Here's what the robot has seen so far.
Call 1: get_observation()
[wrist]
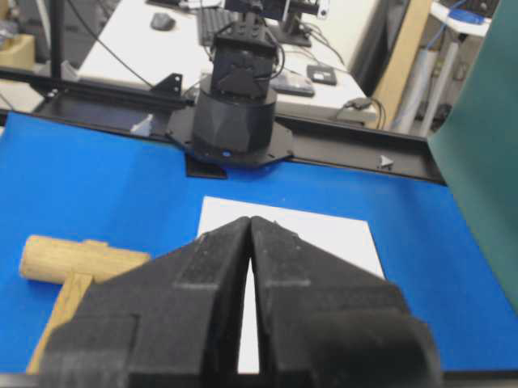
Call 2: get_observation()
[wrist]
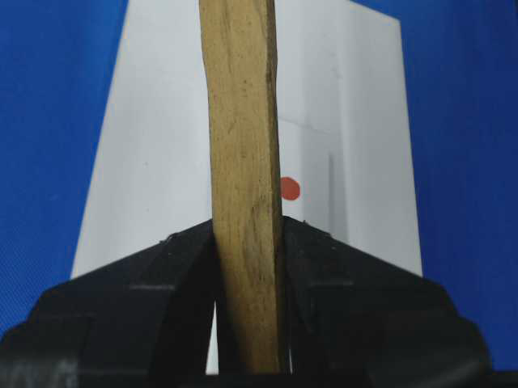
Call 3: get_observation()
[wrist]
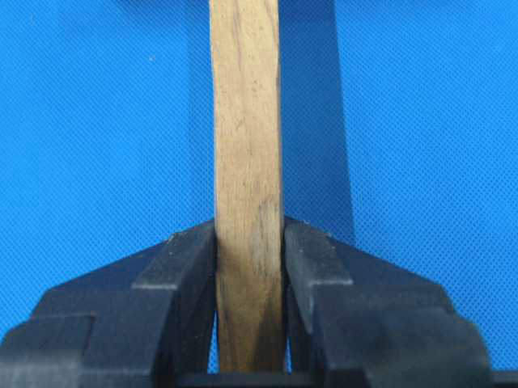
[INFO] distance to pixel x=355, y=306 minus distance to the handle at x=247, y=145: -53 millimetres
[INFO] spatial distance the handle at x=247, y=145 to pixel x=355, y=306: 63 millimetres
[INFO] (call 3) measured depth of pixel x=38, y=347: 68 millimetres
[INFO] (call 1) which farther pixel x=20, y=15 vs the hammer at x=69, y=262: pixel x=20, y=15
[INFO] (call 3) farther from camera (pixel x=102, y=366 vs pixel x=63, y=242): pixel x=63, y=242
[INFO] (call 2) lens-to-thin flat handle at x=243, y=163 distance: 129 millimetres
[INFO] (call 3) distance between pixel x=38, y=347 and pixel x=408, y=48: 159 millimetres
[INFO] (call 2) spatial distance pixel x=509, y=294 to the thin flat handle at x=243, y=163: 312 millimetres
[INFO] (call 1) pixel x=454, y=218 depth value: 718 millimetres
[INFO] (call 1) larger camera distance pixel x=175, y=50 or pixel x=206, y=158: pixel x=175, y=50
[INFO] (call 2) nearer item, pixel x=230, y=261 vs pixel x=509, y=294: pixel x=230, y=261
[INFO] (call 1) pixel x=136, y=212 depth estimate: 606 millimetres
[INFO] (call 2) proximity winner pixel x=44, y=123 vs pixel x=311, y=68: pixel x=44, y=123
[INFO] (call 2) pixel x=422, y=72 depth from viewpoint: 415 millimetres
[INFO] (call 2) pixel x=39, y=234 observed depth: 263 millimetres
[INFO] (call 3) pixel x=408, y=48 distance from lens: 184 millimetres
